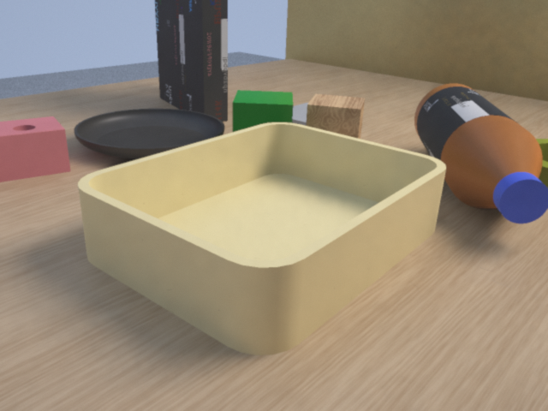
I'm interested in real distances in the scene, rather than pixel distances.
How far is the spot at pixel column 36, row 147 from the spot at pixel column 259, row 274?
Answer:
27.7 cm
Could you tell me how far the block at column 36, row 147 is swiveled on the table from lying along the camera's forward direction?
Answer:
57°
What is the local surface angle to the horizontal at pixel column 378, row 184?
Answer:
90°
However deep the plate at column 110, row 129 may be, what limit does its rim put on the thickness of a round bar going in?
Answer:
13.6 cm
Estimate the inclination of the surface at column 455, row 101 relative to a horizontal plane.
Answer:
25°
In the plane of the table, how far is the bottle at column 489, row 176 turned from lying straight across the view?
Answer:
85°
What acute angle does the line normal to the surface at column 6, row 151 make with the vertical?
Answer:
90°
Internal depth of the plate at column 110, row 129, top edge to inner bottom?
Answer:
1.5 cm
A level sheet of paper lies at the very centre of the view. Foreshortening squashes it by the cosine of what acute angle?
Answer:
66°
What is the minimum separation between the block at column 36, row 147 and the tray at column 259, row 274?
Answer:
12.1 cm
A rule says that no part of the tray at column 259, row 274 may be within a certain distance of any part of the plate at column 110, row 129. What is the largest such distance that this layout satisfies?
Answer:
6.3 cm
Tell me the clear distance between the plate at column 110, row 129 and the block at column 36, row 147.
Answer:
1.6 cm
